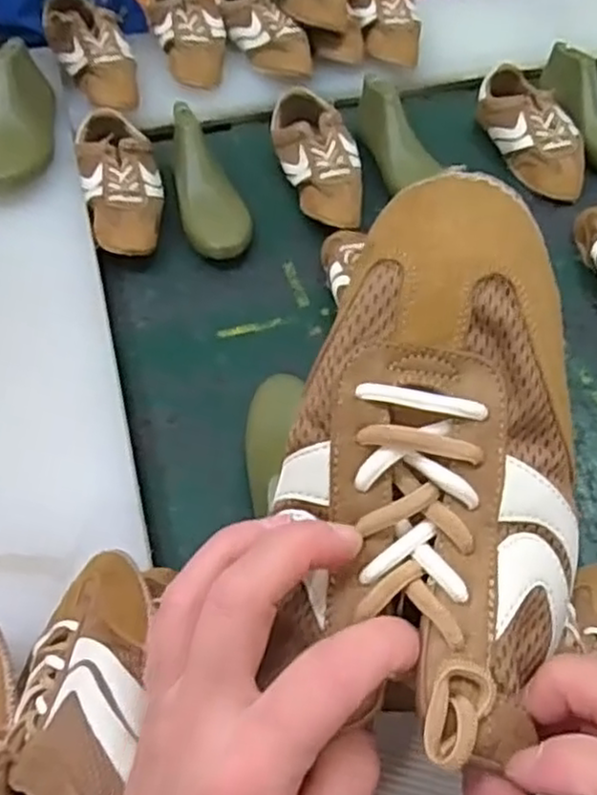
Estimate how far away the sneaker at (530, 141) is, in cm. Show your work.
Opposite edges: (483, 78), (579, 198)
Physical span parallel to the image plane ≈ 22.1 cm
Span in pixels = √((579 − 483)² + (198 − 78)²) = 154 px
Focal length ≈ 720 px
Distance = focal length × physical span ÷ span in pixels = 720 × 22.1 ÷ 154 = 103.3 cm
